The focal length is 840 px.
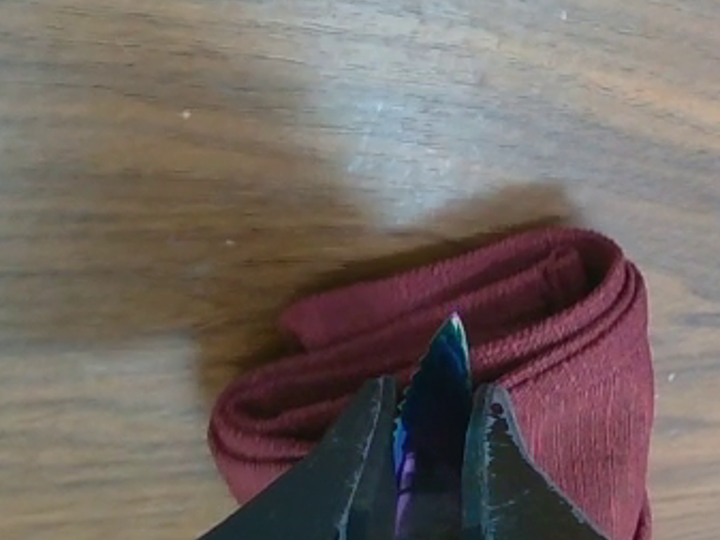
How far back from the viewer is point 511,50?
0.154m

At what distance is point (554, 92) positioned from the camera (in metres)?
0.161

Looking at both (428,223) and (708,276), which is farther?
(708,276)

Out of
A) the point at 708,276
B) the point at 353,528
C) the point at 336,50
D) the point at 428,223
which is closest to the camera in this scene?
the point at 353,528

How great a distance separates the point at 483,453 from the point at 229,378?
0.078 metres

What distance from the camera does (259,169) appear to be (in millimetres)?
153

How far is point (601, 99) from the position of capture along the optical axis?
16.4 centimetres

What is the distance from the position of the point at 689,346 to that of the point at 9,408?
15.4 centimetres

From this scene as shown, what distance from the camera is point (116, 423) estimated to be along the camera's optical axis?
0.171 meters

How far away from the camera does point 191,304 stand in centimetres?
16.2

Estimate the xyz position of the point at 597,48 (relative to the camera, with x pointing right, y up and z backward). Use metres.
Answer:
(0.046, 0.044, -0.158)

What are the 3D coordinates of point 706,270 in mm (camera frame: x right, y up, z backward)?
(84, 0, -194)

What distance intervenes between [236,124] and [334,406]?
54mm

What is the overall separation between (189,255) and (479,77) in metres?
0.063

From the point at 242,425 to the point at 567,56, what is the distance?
94mm

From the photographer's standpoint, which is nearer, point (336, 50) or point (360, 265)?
point (336, 50)

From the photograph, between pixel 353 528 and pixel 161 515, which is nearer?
pixel 353 528

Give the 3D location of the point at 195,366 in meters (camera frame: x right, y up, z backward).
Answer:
(-0.032, -0.019, -0.169)

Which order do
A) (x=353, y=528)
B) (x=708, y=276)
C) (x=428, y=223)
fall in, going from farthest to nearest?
(x=708, y=276) → (x=428, y=223) → (x=353, y=528)

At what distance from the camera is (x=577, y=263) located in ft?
0.545

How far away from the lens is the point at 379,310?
0.167m

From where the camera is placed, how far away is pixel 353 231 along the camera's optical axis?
164mm

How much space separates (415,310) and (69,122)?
71mm
